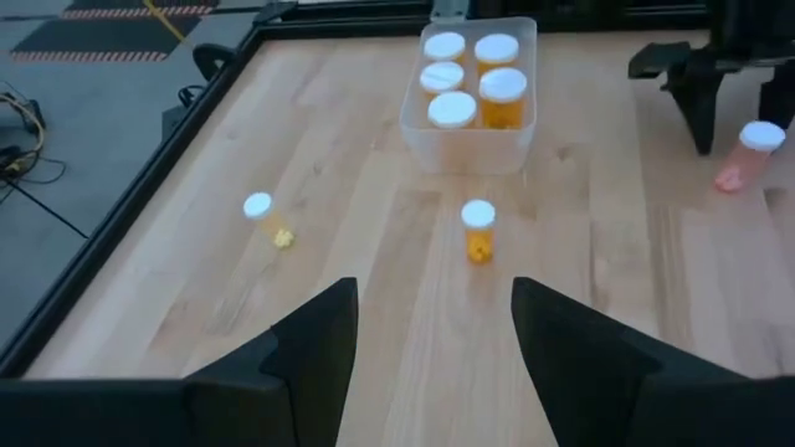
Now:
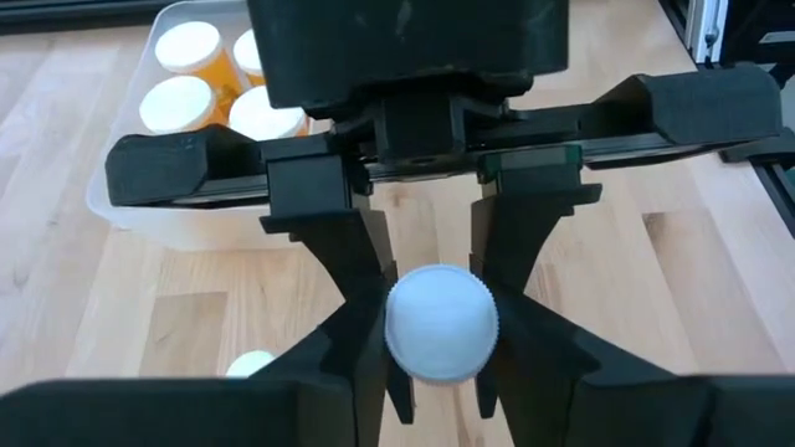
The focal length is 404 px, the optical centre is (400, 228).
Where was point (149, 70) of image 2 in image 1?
[422, 58]
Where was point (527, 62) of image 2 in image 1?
moved
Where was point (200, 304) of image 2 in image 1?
[424, 197]
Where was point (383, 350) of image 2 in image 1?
on the gripper
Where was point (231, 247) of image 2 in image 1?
[447, 168]
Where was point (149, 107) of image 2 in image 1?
[424, 75]
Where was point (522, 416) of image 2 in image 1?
on the gripper
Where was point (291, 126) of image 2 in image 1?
[509, 93]
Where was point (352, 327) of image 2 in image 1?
on the gripper
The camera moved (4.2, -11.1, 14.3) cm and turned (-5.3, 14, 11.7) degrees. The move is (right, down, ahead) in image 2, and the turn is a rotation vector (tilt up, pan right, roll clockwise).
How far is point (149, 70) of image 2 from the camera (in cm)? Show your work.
Match in image 1: (422, 58)
Lens distortion: small
Corrected for the turn = (422, 58) rotated by (5.3, -14, -11.7) degrees = (280, 16)
Disparity in x = 280 - 149 = 131 px
Pixels from centre = 280 - 400 = -120 px
Depth = (focal length · move right - pixels from centre · move ahead) / disparity = (404 · 4.2 - (-120) · 14.3) / 131 = (1696.8 - (-1716)) / 131 = 3412.8 / 131 = 26.1 cm
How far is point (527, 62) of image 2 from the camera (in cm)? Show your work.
Match in image 1: it moved, so can't triangulate
Depth by eye ≈ 6.8 cm
